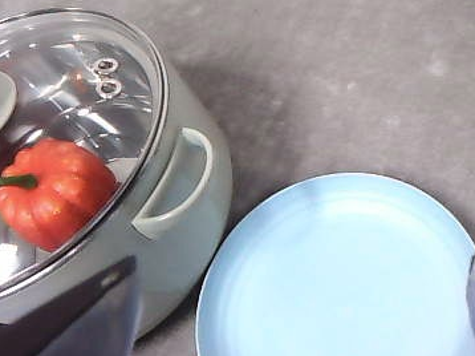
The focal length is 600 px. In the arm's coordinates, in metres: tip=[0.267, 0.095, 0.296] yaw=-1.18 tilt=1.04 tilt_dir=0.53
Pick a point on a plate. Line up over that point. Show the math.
Plate: pixel (342, 310)
Going straight down, the gripper lands: below the image
Gap right in the image ≈ -0.034 m
Gap up in the image ≈ 0.108 m
Image right, in the arm's axes = (cos(yaw), sin(yaw)) = (cos(-1.18), sin(-1.18)) = (0.381, -0.925)
Image up, in the arm's axes = (-sin(yaw), cos(yaw)) = (0.925, 0.381)
Move = gap right × image right + gap up × image up = -0.034 × (0.381, -0.925) + 0.108 × (0.925, 0.381) = (0.087, 0.073) m
Goal = tip + move = (0.267, 0.095) + (0.087, 0.073) = (0.354, 0.168) m
Length of the move = √(0.087² + 0.073²) = 0.114 m
Lined up before the move (within 0.02 m)? 0.114 ≥ 0.02, so no
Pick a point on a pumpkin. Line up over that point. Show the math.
Pumpkin: pixel (57, 191)
Going straight down, the gripper lands: below the image
Gap right in the image ≈ -0.214 m
Gap up in the image ≈ 0.167 m
Image right, in the arm's axes = (cos(yaw), sin(yaw)) = (cos(-1.18), sin(-1.18)) = (0.381, -0.925)
Image up, in the arm's axes = (-sin(yaw), cos(yaw)) = (0.925, 0.381)
Move = gap right × image right + gap up × image up = -0.214 × (0.381, -0.925) + 0.167 × (0.925, 0.381) = (0.073, 0.262) m
Goal = tip + move = (0.267, 0.095) + (0.073, 0.262) = (0.340, 0.357) m
Length of the move = √(0.073² + 0.262²) = 0.272 m
Lined up before the move (within 0.02 m)? 0.272 ≥ 0.02, so no
